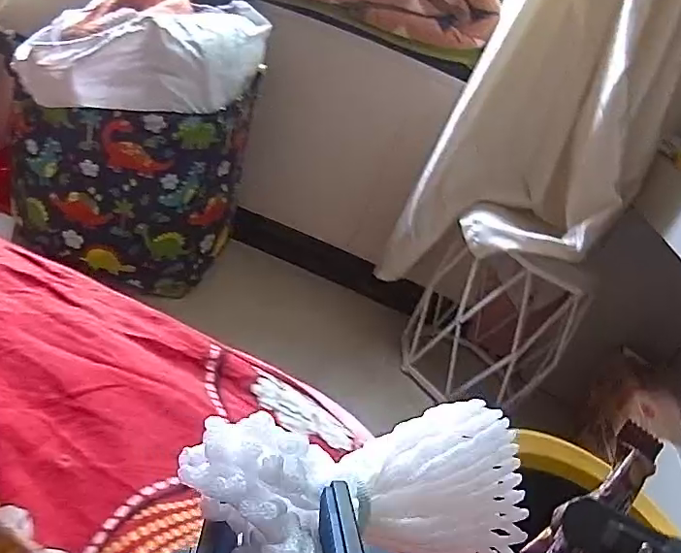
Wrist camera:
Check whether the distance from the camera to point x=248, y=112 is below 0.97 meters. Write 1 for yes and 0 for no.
0
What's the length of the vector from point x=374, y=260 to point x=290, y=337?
0.36 meters.
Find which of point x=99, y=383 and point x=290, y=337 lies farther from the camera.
Point x=290, y=337.
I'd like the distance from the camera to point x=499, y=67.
1.19 meters.
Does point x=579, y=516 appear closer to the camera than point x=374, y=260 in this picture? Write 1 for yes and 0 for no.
1
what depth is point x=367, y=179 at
1.50 meters.
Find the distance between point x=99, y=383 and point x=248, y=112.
1.03 meters.
